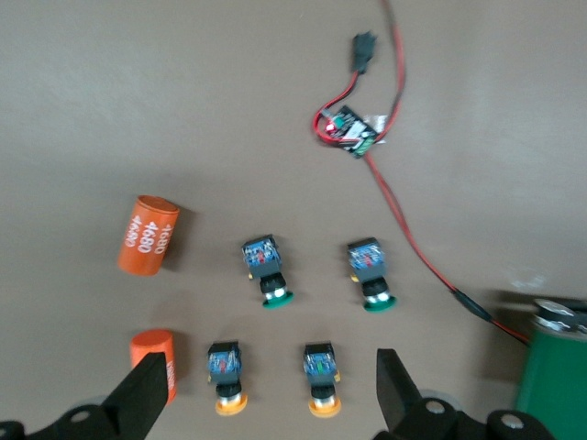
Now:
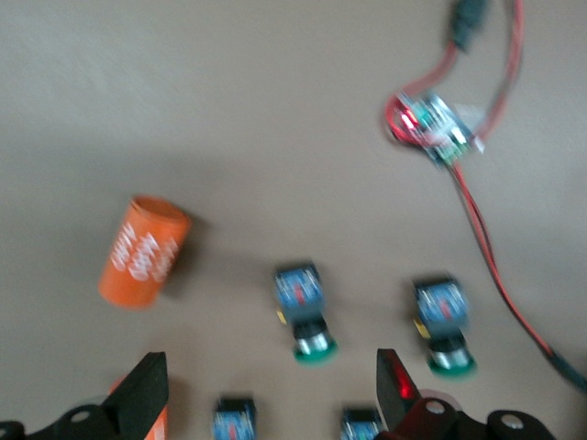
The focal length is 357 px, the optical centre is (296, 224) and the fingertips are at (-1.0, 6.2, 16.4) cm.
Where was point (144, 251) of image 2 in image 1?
[148, 232]
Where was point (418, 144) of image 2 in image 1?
[340, 144]
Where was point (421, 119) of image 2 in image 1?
[340, 126]
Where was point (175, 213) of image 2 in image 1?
[169, 206]
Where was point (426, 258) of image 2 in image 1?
[354, 226]
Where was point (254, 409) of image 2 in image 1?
[238, 349]
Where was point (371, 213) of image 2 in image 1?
[310, 196]
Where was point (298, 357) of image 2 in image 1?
[265, 305]
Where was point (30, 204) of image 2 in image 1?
[63, 208]
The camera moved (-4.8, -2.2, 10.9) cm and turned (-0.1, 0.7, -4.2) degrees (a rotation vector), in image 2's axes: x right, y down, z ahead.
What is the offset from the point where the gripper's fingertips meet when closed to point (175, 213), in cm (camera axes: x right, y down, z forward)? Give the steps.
Match in image 1: (169, 206)
Lens distortion: small
Without the rotation = (169, 206) rotated by (0.1, -0.7, 4.2) degrees = (166, 196)
Parallax in y = 196 - 213 = -17 px
Pixels from centre = 196 - 224 = -28 px
Depth = (focal length × move down - pixels from centre × move ahead) / parallax = (357 × (-2.2) - (-28) × 10.9) / (-17) = (-785.4 - (-305.2)) / (-17) = -480.2 / (-17) = 28.2 cm
Right of the camera = (x - centre x) × depth / focal length = (175 - 296) × 28.2 / 357 = -9.6 cm
Down from the camera = (y - centre y) × depth / focal length = (213 - 224) × 28.2 / 357 = -0.9 cm
Offset = (right, down, depth) - fingertips = (-9.6, -0.9, 28.2) - (-1.0, 6.2, 16.4) = (-8.6, -7.1, 11.8) cm
Between the fingers? no
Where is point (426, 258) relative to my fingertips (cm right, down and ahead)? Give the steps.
Match in image 1: (354, 226)
Lens distortion: small
Without the rotation = (354, 226) rotated by (0.1, -0.7, 4.2) degrees = (349, 229)
Parallax in x = 349 - 426 = -77 px
Pixels from centre = 349 - 296 = 53 px
Depth = (focal length × move right - pixels from centre × move ahead) / parallax = (357 × (-4.8) - 53 × 10.9) / (-77) = (-1713.6 - 577.7) / (-77) = -2291.3 / (-77) = 29.8 cm
Right of the camera = (x - centre x) × depth / focal length = (426 - 296) × 29.8 / 357 = 10.9 cm
Down from the camera = (y - centre y) × depth / focal length = (258 - 224) × 29.8 / 357 = 2.8 cm
Offset = (right, down, depth) - fingertips = (10.9, 2.8, 29.8) - (-1.0, 6.2, 16.4) = (11.9, -3.4, 13.4) cm
Between the fingers? no
